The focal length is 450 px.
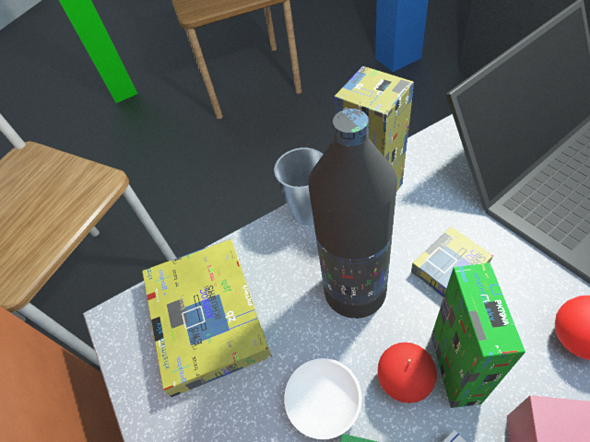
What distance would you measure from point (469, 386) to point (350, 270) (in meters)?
0.17

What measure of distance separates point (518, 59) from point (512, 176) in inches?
6.68

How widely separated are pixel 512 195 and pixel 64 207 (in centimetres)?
104.2

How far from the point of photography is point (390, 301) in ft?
2.00

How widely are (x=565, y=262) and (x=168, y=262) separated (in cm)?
55.6

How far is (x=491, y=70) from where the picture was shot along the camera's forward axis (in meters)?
0.62

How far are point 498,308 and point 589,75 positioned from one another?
0.54m

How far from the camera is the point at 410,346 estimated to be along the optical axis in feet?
1.69

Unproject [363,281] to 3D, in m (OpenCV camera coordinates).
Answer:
(0.080, 0.070, 0.519)

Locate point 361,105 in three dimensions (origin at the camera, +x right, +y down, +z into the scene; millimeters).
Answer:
(83, -144, 552)

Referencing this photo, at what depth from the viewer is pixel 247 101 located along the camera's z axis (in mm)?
2051

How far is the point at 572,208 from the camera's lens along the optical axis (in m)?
0.65

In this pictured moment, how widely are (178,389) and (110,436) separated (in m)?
0.23

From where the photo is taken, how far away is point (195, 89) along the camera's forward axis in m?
2.15

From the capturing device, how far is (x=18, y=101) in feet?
7.43

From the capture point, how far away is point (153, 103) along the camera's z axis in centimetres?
212.6

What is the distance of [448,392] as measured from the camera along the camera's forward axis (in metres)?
0.52

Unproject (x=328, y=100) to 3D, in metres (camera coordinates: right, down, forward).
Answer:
(0.150, -0.537, 1.987)
